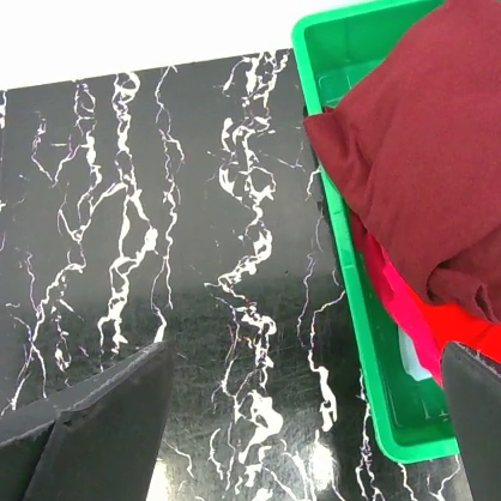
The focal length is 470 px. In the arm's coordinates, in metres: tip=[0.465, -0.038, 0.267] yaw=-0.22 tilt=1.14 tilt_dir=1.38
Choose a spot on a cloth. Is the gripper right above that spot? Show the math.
Cloth: at (465, 150)
Where the gripper would land: (331, 395)
Offset right in the picture ≈ 0.086 m
Offset up in the picture ≈ 0.132 m
Picture right, in the arm's axes = (cos(yaw), sin(yaw)) = (cos(-0.22), sin(-0.22)) = (0.976, -0.218)
Picture up, in the arm's axes = (-sin(yaw), cos(yaw)) = (0.218, 0.976)
Move = offset right × picture right + offset up × picture up = 0.086 × (0.976, -0.218) + 0.132 × (0.218, 0.976) = (0.113, 0.110) m
Goal = tip + move = (0.465, -0.038) + (0.113, 0.110) = (0.578, 0.072) m
Distance to move = √(0.113² + 0.110²) = 0.158 m
Lined up (within 0.02 m)? 0.158 ≥ 0.02, so no
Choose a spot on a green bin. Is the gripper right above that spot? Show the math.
Green bin: at (339, 44)
Where the gripper would land: (331, 395)
Offset right in the picture ≈ 0.016 m
Offset up in the picture ≈ 0.310 m
Picture right, in the arm's axes = (cos(yaw), sin(yaw)) = (cos(-0.22), sin(-0.22)) = (0.976, -0.218)
Picture up, in the arm's axes = (-sin(yaw), cos(yaw)) = (0.218, 0.976)
Move = offset right × picture right + offset up × picture up = 0.016 × (0.976, -0.218) + 0.310 × (0.218, 0.976) = (0.083, 0.299) m
Goal = tip + move = (0.465, -0.038) + (0.083, 0.299) = (0.548, 0.261) m
Distance to move = √(0.083² + 0.299²) = 0.310 m
Lined up (within 0.02 m)? 0.310 ≥ 0.02, so no
